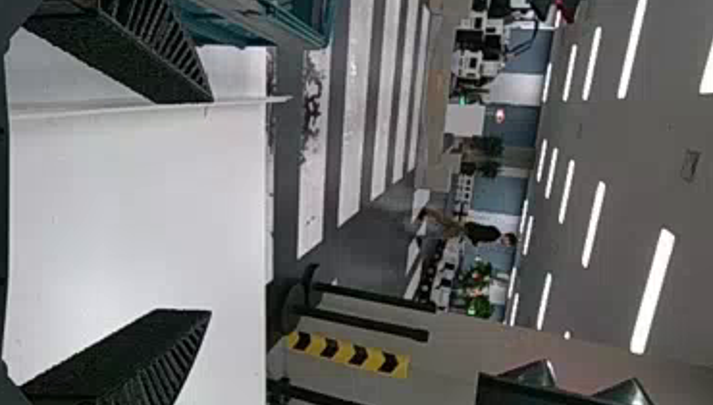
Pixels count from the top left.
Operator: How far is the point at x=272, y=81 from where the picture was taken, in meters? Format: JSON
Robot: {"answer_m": 2.09}
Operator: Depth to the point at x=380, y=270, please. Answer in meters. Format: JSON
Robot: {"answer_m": 5.14}
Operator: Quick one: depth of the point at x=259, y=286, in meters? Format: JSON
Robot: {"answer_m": 0.68}
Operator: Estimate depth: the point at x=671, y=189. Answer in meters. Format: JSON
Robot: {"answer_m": 3.68}
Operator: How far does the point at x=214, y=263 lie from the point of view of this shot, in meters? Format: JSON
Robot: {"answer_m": 0.56}
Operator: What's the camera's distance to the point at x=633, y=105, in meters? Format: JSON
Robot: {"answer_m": 5.04}
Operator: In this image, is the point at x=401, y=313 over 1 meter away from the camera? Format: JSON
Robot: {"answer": true}
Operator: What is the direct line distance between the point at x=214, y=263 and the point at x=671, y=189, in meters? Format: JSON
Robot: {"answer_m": 4.33}
